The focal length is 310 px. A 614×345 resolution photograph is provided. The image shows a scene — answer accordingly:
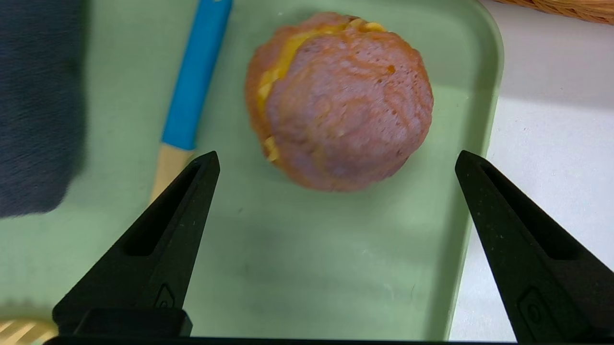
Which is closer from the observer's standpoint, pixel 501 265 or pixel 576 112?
pixel 501 265

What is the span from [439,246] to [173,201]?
0.138 metres

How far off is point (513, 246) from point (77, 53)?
8.18 inches

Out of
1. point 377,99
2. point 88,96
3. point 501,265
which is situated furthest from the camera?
point 88,96

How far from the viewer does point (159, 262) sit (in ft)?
0.248

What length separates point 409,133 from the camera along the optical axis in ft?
0.392

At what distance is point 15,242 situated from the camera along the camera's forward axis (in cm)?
16.6

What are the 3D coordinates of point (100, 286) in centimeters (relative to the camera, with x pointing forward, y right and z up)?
(6.9, -4.6, -2.4)

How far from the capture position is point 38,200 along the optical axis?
0.513ft

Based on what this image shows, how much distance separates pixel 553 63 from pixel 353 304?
0.170m

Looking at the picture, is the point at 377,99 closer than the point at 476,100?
Yes

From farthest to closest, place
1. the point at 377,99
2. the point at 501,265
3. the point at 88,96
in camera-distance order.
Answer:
the point at 88,96
the point at 377,99
the point at 501,265

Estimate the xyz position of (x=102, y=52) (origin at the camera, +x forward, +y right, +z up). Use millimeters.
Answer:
(163, -109, 65)

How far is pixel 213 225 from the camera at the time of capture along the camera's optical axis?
0.168 metres

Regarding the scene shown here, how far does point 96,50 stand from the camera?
16.3cm

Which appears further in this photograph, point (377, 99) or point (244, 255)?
point (244, 255)

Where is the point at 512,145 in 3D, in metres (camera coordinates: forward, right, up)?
(0.170, 0.111, 0.017)

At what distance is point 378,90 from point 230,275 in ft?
0.402

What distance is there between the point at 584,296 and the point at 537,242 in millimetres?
17

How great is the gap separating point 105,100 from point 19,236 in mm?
87

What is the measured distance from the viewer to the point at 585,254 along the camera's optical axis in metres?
0.078

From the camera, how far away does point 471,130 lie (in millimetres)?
166

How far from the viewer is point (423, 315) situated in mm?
171
